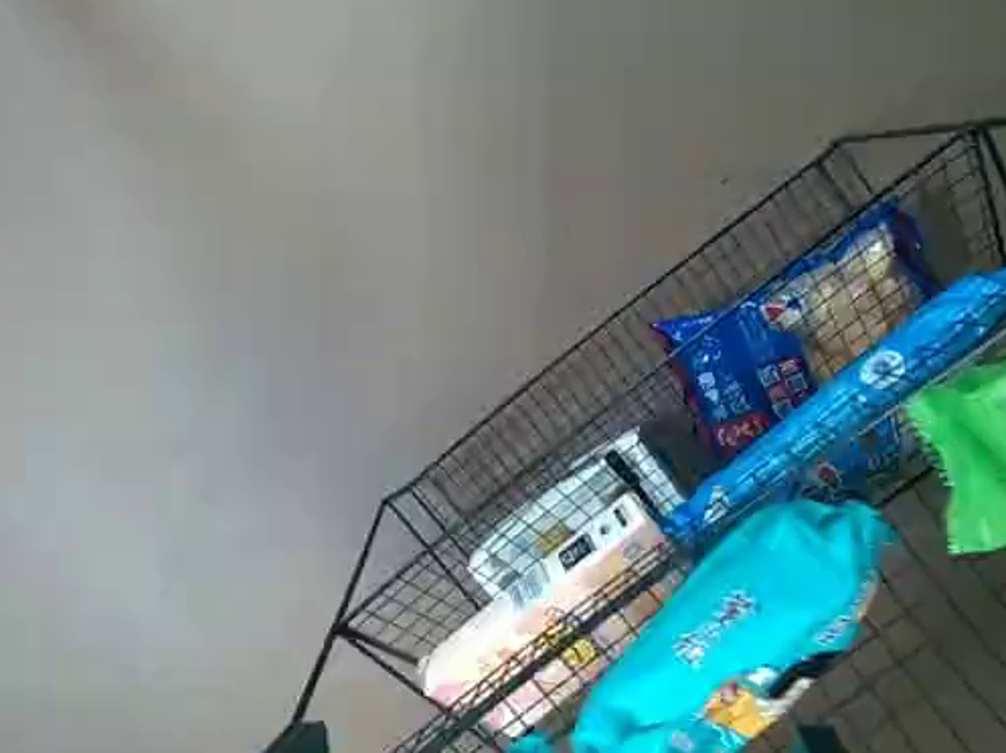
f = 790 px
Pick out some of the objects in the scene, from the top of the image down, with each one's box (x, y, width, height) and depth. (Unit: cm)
- dark blue snack bag: [753, 200, 186, 183]; 53.1 cm
- dark blue snack bag: [654, 300, 162, 159]; 54.0 cm
- pink package: [419, 494, 255, 243]; 41.5 cm

